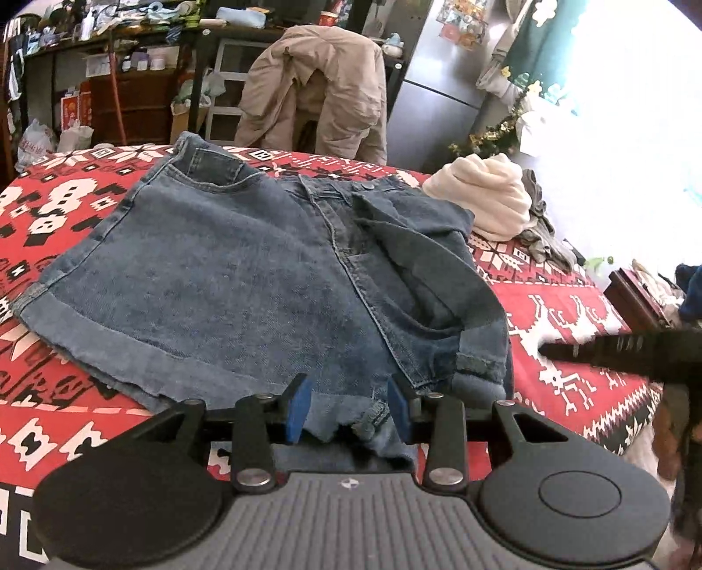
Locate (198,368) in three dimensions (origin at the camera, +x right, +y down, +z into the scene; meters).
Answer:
(-0.092, 0.037, 0.179)

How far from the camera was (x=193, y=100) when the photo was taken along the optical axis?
3.808ft

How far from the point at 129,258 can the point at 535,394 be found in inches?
14.30

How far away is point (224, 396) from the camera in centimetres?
17.2

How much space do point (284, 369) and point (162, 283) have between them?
112mm

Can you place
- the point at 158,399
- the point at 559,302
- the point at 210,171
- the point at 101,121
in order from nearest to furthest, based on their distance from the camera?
the point at 158,399
the point at 210,171
the point at 559,302
the point at 101,121

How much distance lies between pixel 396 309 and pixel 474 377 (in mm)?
88

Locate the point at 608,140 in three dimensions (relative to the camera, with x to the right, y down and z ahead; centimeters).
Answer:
(92.8, -59.4, 78.6)

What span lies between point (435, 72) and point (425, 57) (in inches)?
3.95

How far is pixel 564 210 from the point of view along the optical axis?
3.797 feet

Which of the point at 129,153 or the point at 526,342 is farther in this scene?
the point at 129,153

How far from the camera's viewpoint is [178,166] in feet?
0.915

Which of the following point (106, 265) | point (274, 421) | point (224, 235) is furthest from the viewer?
point (224, 235)

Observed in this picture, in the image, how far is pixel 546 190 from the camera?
4.054 feet

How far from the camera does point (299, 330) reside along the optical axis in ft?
0.731

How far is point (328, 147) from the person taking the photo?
3.515ft

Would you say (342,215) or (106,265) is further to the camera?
(342,215)

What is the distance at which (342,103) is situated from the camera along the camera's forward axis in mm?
920

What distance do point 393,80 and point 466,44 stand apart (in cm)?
45.4

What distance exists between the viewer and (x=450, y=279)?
10.12 inches

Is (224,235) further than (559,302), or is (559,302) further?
(559,302)

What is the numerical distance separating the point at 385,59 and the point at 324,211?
1432 millimetres

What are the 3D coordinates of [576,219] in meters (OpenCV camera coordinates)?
(0.950, -0.362, 1.107)
